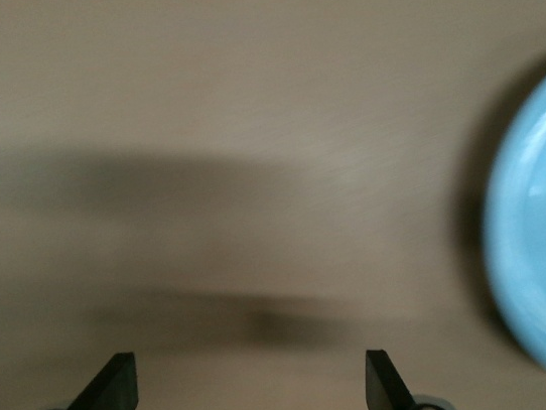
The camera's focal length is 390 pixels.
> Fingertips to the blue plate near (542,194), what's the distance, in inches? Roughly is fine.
7
